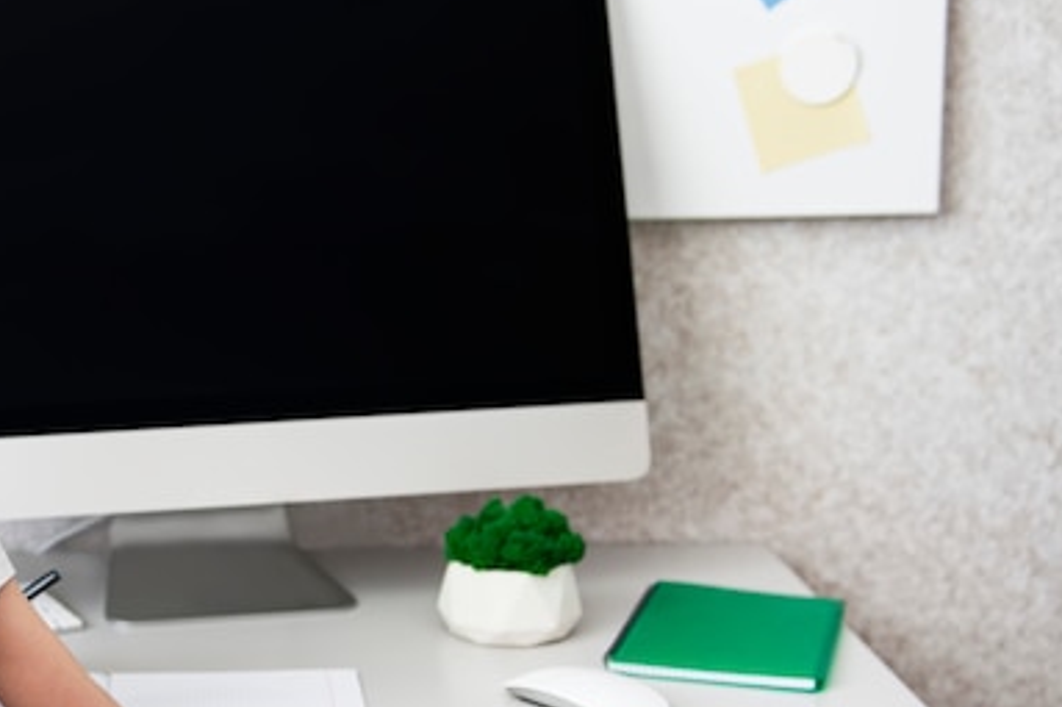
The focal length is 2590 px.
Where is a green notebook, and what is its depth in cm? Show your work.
Pixel: (730, 636)
Opposite edges: (619, 633), (838, 639)
Size in pixels = sqrt((838 - 619)^2 + (639 - 633)^2) = 219 px
True size: about 15.6 cm
Distance from the camera = focal length * true size / size in pixels = 2590 * 15.6 / 219 = 184.5 cm
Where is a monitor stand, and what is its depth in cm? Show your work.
Pixel: (212, 566)
Opposite edges: (109, 564), (350, 594)
Size in pixels = sqrt((350 - 109)^2 + (594 - 564)^2) = 243 px
True size: about 18.6 cm
Distance from the camera = focal length * true size / size in pixels = 2590 * 18.6 / 243 = 198.2 cm
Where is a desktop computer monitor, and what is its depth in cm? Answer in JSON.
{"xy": [237, 223], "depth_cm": 191.5}
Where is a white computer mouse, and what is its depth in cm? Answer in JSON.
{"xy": [594, 697], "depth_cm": 171.7}
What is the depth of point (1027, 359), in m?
2.106
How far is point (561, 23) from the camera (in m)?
1.962
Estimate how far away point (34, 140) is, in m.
1.897
